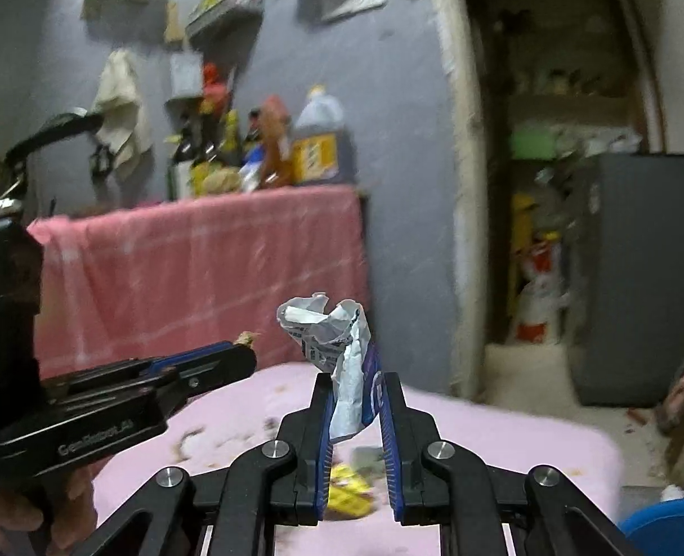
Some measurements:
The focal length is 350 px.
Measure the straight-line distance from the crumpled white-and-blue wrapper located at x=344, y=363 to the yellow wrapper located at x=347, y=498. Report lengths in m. 0.19m.
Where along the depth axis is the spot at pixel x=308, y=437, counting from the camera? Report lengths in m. 0.08m.
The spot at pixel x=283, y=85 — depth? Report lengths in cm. 83cm.
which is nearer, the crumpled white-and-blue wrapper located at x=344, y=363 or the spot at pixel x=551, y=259 The crumpled white-and-blue wrapper located at x=344, y=363.
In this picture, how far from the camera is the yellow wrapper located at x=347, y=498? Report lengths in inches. 9in.
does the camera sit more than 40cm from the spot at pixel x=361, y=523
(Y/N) N.
